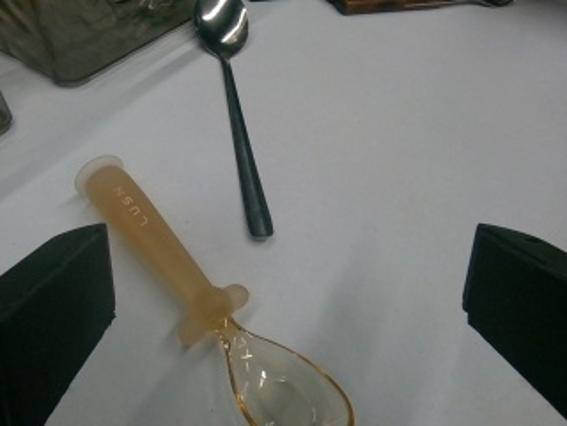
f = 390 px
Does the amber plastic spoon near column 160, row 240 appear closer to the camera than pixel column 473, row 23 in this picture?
Yes
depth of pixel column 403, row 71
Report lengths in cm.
26.5 cm
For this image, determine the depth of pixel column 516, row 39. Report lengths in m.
0.322 m
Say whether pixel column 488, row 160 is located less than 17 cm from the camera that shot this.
No
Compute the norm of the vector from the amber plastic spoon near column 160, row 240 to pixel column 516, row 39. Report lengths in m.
0.332 m
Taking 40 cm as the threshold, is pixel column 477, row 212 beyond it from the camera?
No
